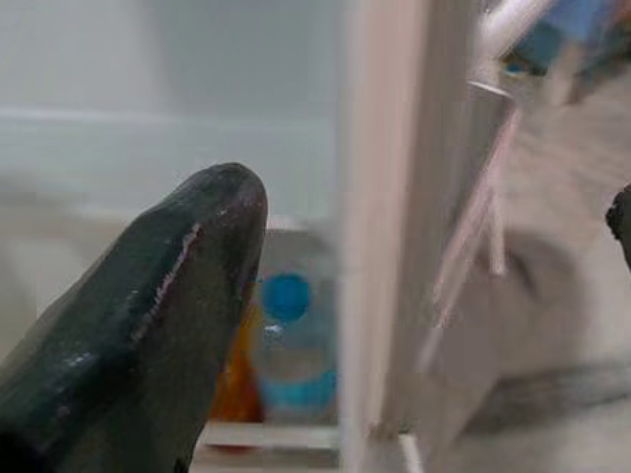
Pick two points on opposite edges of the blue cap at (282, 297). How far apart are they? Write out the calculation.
Physical size ≈ 3.1 cm
Edge pixels: (263, 297), (309, 297)
Size in the image = 309 - 263 = 46 px
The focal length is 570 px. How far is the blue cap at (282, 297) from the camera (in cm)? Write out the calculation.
Distance = focal length * physical size / size in the image = 570 * 3.1 / 46 = 38.4 cm
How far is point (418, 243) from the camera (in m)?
0.368
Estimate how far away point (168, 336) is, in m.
0.065
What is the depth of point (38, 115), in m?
0.285
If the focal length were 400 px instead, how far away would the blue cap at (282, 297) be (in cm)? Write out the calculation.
Distance = focal length * physical size / size in the image = 400 * 3.1 / 46 = 27.0 cm
